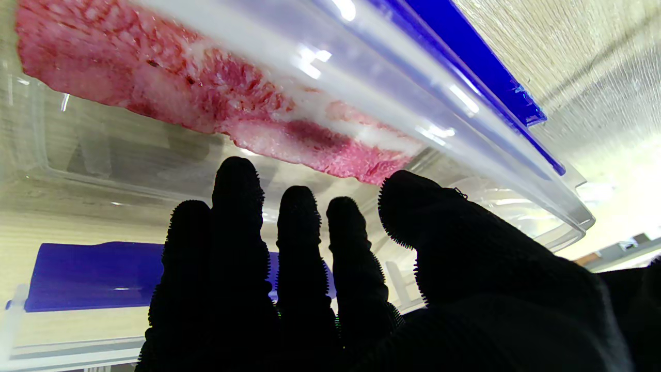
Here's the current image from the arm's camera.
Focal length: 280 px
[request] How far does point (247,103) lie from the point of view of this shot? Reply in plain English.
[reply] Point (247,103) has a depth from the camera of 10.9 cm.
[request] Camera distance of point (194,108)? Reply in plain English.
[reply] The depth of point (194,108) is 10.4 cm.
[request] Work out how far point (225,48) is from the camera's viewpoint. Reply in plain English.
[reply] The distance between the lens and point (225,48) is 8.9 cm.
[request] Find the depth of point (225,148). Reply in plain English.
[reply] Measured from the camera, point (225,148) is 12.4 cm away.
[request] How far into the scene is point (312,175), counting from the camera? Reply in plain English.
[reply] Looking through the camera, point (312,175) is about 14.8 cm away.
